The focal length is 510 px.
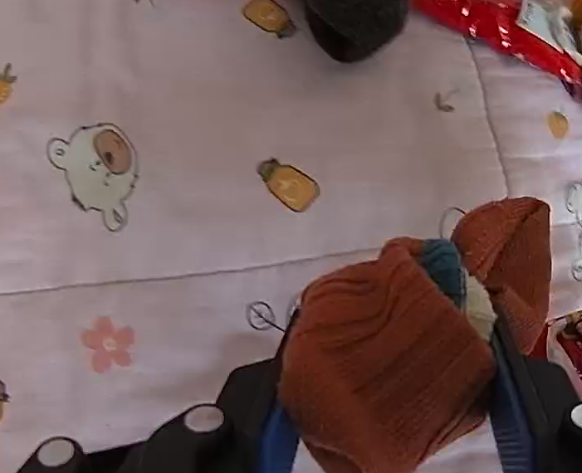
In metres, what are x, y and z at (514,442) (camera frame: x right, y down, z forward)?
(0.037, 0.037, 0.079)

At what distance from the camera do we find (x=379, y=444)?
0.087 metres

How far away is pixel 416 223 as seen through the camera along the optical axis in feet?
0.644

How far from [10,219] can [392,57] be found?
0.168 m

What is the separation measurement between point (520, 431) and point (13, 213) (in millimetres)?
172

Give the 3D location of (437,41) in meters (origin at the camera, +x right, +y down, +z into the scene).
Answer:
(0.065, -0.089, 0.213)

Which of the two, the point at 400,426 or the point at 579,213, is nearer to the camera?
the point at 400,426

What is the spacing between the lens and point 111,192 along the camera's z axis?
0.578 ft

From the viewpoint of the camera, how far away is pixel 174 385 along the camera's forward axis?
16.7cm

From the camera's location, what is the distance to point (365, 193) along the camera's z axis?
0.194m

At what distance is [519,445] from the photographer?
7.5cm

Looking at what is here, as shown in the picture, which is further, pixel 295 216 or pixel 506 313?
pixel 295 216

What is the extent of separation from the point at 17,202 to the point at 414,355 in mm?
150

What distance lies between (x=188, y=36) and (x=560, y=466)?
19.1 cm

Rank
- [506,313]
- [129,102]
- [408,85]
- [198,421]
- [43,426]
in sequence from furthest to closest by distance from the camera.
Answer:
1. [408,85]
2. [129,102]
3. [43,426]
4. [506,313]
5. [198,421]

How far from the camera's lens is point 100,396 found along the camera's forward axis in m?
0.162

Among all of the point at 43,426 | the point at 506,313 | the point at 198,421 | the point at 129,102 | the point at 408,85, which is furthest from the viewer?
the point at 408,85

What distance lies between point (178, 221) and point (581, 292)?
0.171m

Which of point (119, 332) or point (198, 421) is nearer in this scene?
point (198, 421)

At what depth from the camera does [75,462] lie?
73 millimetres

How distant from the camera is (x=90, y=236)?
0.172 m

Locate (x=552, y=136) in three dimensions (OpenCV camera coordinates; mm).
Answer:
(121, -46, 213)

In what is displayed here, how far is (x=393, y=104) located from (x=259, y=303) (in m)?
0.097
